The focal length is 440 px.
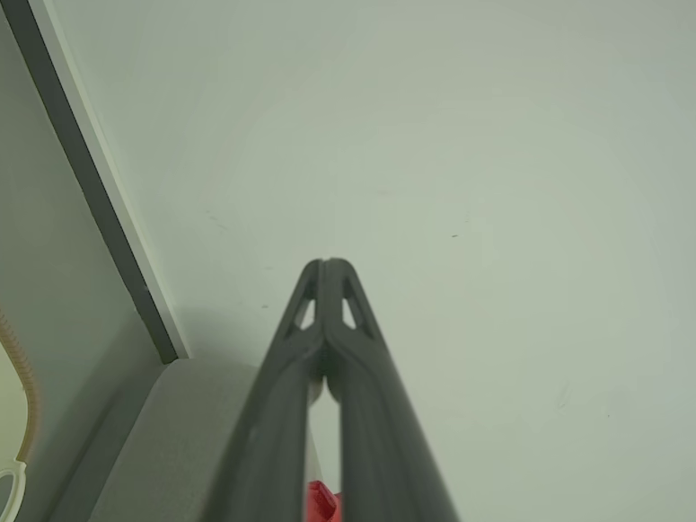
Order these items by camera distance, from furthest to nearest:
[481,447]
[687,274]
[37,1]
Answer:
[481,447]
[687,274]
[37,1]

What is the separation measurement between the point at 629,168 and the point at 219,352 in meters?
0.75

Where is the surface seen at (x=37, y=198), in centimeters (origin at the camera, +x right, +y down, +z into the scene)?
(-44.5, -9.1, 59.7)

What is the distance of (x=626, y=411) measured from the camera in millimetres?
805

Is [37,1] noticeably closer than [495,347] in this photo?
Yes

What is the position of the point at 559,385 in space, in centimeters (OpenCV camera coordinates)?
(38.0, 22.2, 78.3)

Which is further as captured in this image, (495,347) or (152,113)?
(495,347)

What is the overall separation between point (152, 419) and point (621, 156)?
0.80 meters

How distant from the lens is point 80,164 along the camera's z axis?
0.64 meters

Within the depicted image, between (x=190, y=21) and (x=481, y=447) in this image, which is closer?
(x=190, y=21)

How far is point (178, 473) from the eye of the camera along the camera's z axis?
61.3 cm

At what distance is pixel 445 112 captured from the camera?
23.36 inches

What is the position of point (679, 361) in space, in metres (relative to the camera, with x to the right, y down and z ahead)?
(0.562, 0.170, 0.741)

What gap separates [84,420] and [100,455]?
0.06m

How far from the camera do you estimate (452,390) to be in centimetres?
82.4

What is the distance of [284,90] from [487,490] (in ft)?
2.96

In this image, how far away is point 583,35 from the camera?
53.3 cm

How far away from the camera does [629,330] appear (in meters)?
0.72

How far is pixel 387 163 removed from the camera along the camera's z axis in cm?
63.5

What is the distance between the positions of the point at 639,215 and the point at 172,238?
0.71m

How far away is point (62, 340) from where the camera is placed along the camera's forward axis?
2.073 feet

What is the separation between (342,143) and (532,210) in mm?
301

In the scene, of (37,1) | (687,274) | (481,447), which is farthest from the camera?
(481,447)
